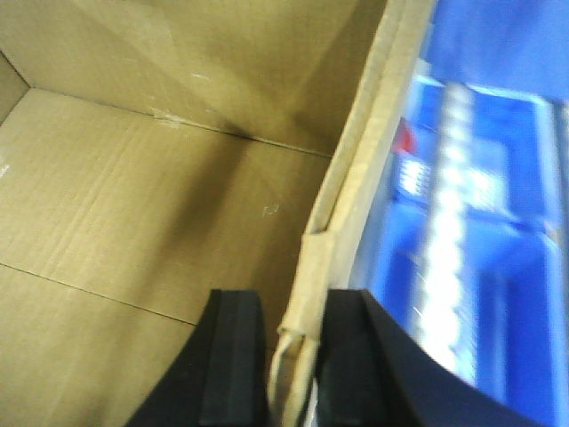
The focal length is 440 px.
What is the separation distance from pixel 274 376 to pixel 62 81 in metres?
0.359

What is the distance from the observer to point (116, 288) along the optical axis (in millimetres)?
299

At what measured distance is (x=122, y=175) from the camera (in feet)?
1.131

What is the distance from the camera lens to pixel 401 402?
0.071 metres

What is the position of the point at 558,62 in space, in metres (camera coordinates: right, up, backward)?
(0.301, 0.149, -0.486)

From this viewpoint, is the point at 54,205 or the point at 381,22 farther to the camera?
the point at 54,205

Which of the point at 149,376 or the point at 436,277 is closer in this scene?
the point at 149,376

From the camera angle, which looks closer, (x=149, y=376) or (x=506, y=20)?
(x=149, y=376)

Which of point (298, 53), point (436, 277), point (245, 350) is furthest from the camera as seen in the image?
point (436, 277)

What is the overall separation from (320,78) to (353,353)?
0.218 metres

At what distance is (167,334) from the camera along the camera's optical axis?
29.1cm

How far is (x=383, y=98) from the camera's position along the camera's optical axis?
13.8 cm

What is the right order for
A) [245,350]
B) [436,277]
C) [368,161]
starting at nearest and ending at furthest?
[245,350] < [368,161] < [436,277]

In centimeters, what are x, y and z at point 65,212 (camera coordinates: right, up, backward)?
(-16.3, -1.0, -33.0)

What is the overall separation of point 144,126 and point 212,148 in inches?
2.49

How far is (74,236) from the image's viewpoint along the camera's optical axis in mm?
319

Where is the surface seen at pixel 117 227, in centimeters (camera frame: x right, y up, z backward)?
(-12.0, -2.1, -31.9)

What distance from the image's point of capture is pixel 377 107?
137 mm

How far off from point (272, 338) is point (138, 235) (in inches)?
4.70

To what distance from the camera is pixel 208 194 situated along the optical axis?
33.8 centimetres

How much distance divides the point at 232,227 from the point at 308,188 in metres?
0.067

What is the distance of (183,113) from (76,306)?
0.541 ft

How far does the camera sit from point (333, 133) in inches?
12.89
